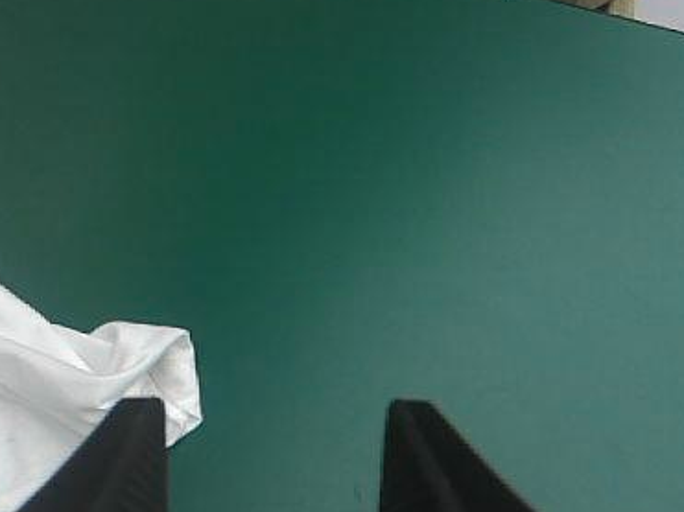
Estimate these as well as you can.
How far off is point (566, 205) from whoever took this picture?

Its depth is about 560 mm.

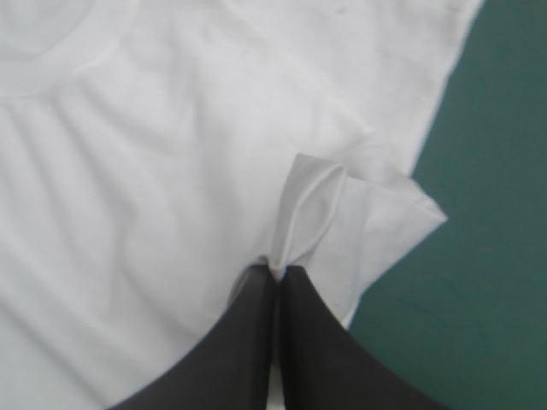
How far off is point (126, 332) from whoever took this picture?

Its depth is about 244 mm.

